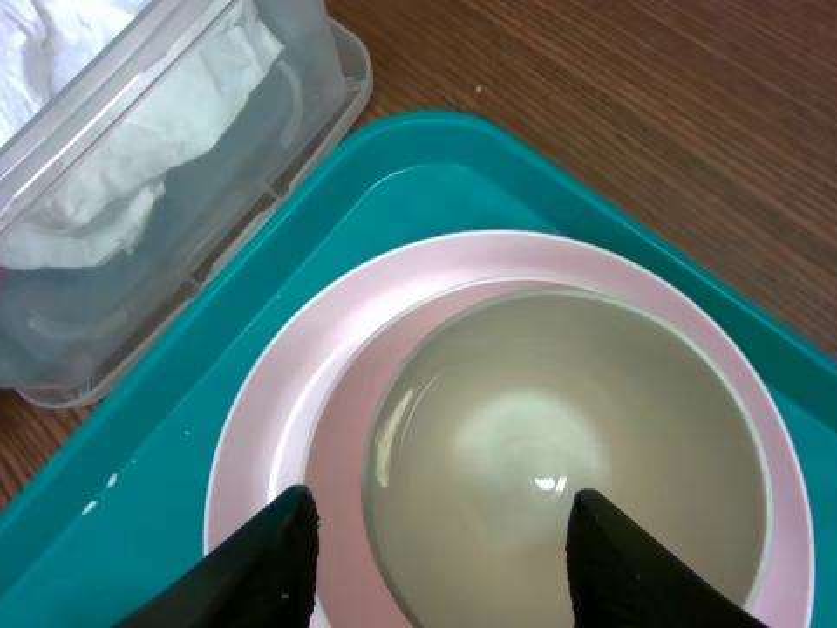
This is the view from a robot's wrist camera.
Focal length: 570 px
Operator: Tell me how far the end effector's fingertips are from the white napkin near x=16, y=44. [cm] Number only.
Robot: 22.4
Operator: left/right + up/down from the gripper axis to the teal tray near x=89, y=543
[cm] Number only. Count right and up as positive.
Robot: -12.7, -8.9
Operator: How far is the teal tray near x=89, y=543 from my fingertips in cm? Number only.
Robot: 17.3
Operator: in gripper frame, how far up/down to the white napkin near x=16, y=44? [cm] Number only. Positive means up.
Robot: 7.5
